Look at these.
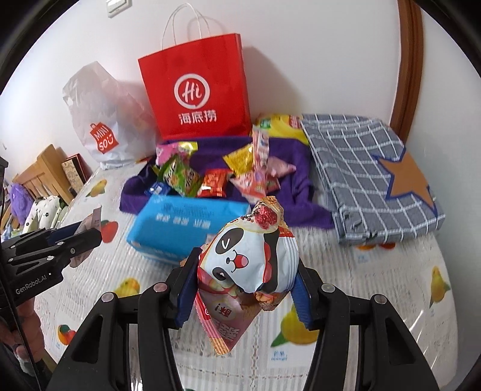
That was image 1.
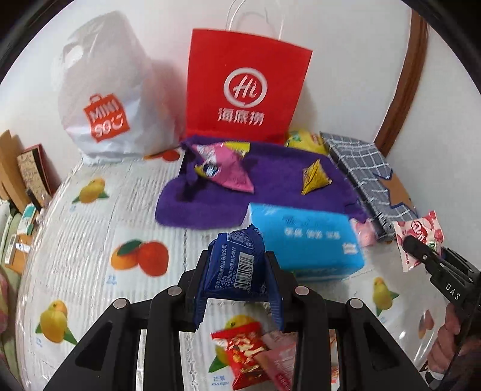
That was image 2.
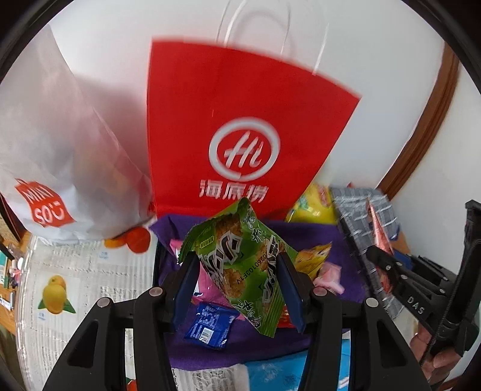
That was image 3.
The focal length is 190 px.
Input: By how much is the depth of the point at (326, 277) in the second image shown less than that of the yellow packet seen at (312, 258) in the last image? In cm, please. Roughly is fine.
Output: 5 centimetres
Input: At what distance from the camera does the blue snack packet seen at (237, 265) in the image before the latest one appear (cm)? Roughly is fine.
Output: 10 centimetres
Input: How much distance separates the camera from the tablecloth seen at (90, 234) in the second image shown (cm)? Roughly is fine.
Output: 21 centimetres
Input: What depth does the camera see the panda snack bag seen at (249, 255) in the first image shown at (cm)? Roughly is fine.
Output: 8 centimetres
